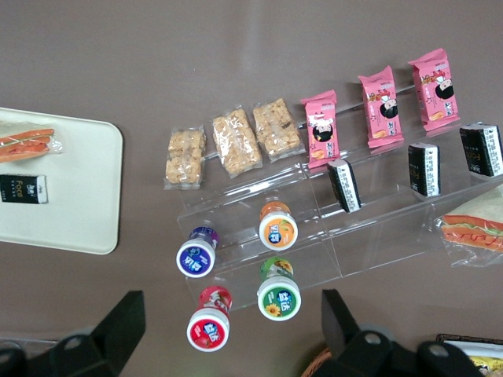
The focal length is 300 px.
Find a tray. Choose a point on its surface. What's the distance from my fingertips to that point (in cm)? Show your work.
Where the fingertips would meet: pixel (235, 293), depth ≈ 15.5 cm
Tray: pixel (77, 220), depth ≈ 60.6 cm
Forward = object depth - fingertip depth = 60.6 - 15.5 = 45.1 cm
Right of the fingertips ≈ -34.8 cm
Down from the fingertips ≈ 1.0 cm
Straight-line distance = √(forward² + right² + down²) = √(45.1² + (-34.8)² + 1.0²) = 57.0 cm
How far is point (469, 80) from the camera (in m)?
0.55
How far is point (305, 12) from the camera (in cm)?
52.9
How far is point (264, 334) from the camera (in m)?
0.65
